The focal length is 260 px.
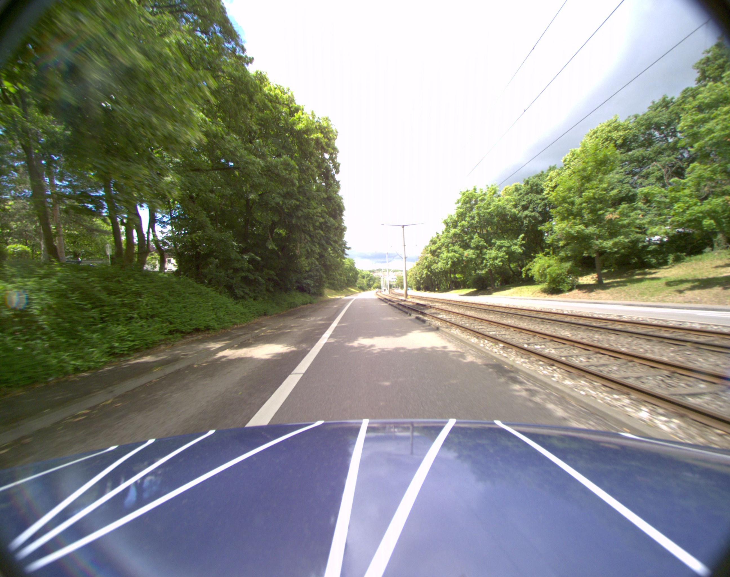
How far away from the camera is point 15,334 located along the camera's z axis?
16.8 feet

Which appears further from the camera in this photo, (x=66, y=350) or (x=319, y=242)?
(x=319, y=242)

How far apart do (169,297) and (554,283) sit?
26.7m

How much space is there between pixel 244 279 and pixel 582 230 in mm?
22693

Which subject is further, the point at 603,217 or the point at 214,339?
the point at 603,217

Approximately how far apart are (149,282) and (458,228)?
34099 millimetres

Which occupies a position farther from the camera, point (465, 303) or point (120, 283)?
point (465, 303)

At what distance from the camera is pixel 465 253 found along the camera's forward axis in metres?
32.3

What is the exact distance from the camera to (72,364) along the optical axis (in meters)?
5.00

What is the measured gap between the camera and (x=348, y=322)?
12.8 m

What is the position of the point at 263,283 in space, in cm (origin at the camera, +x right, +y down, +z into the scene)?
(-560, -41, 1398)

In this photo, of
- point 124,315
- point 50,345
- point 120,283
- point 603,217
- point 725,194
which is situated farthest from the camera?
point 603,217

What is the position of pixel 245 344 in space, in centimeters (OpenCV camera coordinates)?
(-398, 176, 845)

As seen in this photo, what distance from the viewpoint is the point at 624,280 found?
22.7m

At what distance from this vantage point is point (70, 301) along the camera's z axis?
19.7ft

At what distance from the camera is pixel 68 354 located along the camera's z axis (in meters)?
5.30

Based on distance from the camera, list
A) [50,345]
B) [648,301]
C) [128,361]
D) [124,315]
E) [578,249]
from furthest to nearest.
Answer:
[578,249] → [648,301] → [124,315] → [128,361] → [50,345]

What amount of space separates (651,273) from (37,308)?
3676cm

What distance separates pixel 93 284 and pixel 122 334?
175 centimetres

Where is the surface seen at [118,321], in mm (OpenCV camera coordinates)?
(-6355, 771, 6563)

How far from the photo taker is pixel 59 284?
19.7 feet

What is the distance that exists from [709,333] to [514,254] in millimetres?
26544

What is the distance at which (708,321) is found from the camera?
8.75 metres
